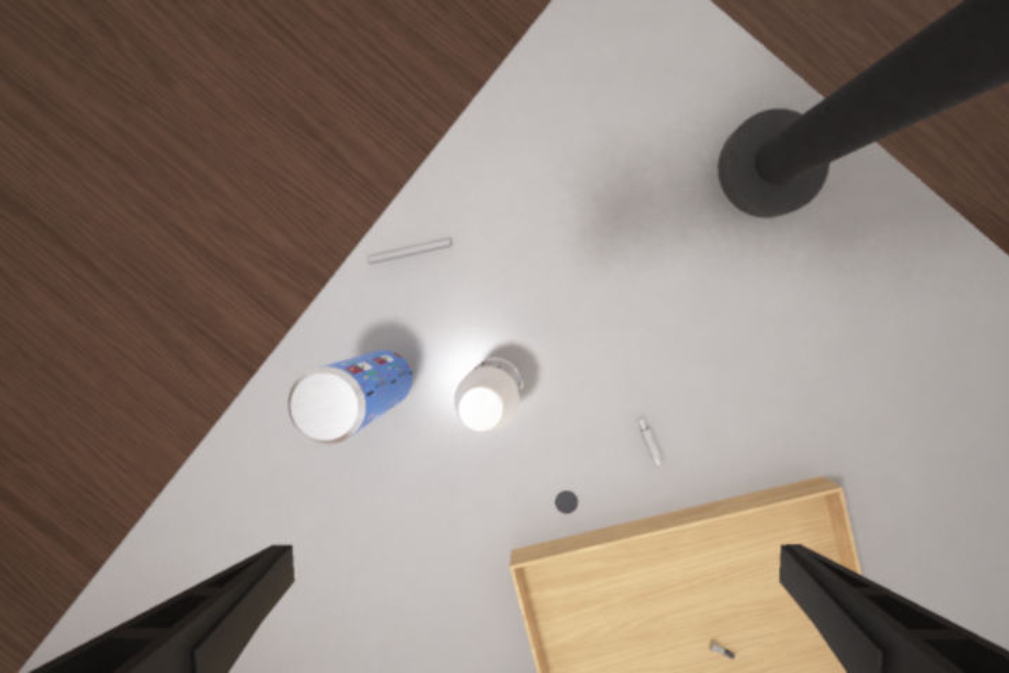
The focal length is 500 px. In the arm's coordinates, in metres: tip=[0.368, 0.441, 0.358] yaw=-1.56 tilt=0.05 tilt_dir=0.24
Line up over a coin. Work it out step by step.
Coin: at (566, 502)
Going straight down, the gripper lands at: (538, 365)
Error right in the picture ≈ 0.026 m
Error up in the picture ≈ -0.129 m
Picture right, in the arm's axes = (cos(yaw), sin(yaw)) = (cos(-1.56), sin(-1.56)) = (0.011, -1.000)
Picture up, in the arm's axes = (-sin(yaw), cos(yaw)) = (1.000, 0.011)
Move = error right × picture right + error up × picture up = 0.026 × (0.011, -1.000) + (-0.129) × (1.000, 0.011) = (-0.129, -0.027) m
Target = tip + move = (0.368, 0.441) + (-0.129, -0.027) = (0.239, 0.414) m
Distance to move = √((-0.129)² + (-0.027)²) = 0.132 m
Lined up to begin with (within 0.02 m)? 0.132 ≥ 0.02, so no
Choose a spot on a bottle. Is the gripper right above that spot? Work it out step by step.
Bottle: at (488, 396)
Going straight down, the gripper lands at: (538, 365)
Error right in the picture ≈ -0.035 m
Error up in the picture ≈ -0.009 m
Picture right, in the arm's axes = (cos(yaw), sin(yaw)) = (cos(-1.56), sin(-1.56)) = (0.011, -1.000)
Picture up, in the arm's axes = (-sin(yaw), cos(yaw)) = (1.000, 0.011)
Move = error right × picture right + error up × picture up = -0.035 × (0.011, -1.000) + (-0.009) × (1.000, 0.011) = (-0.009, 0.035) m
Target = tip + move = (0.368, 0.441) + (-0.009, 0.035) = (0.359, 0.476) m
Distance to move = √((-0.009)² + 0.035²) = 0.036 m
Lined up (within 0.02 m)? 0.036 ≥ 0.02, so no
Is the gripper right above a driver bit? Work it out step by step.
Driver bit: at (409, 251)
Going straight down, the gripper lands at: (538, 365)
Error right in the picture ≈ -0.117 m
Error up in the picture ≈ 0.104 m
Picture right, in the arm's axes = (cos(yaw), sin(yaw)) = (cos(-1.56), sin(-1.56)) = (0.011, -1.000)
Picture up, in the arm's axes = (-sin(yaw), cos(yaw)) = (1.000, 0.011)
Move = error right × picture right + error up × picture up = -0.117 × (0.011, -1.000) + 0.104 × (1.000, 0.011) = (0.103, 0.118) m
Target = tip + move = (0.368, 0.441) + (0.103, 0.118) = (0.471, 0.559) m
Distance to move = √(0.103² + 0.118²) = 0.157 m
Lined up (within 0.02 m)? 0.157 ≥ 0.02, so no
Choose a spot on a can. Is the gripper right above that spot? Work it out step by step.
Can: at (348, 396)
Going straight down, the gripper lands at: (538, 365)
Error right in the picture ≈ -0.127 m
Error up in the picture ≈ -0.005 m
Picture right, in the arm's axes = (cos(yaw), sin(yaw)) = (cos(-1.56), sin(-1.56)) = (0.011, -1.000)
Picture up, in the arm's axes = (-sin(yaw), cos(yaw)) = (1.000, 0.011)
Move = error right × picture right + error up × picture up = -0.127 × (0.011, -1.000) + (-0.005) × (1.000, 0.011) = (-0.006, 0.127) m
Target = tip + move = (0.368, 0.441) + (-0.006, 0.127) = (0.362, 0.568) m
Distance to move = √((-0.006)² + 0.127²) = 0.127 m
Lined up (within 0.02 m)? 0.127 ≥ 0.02, so no
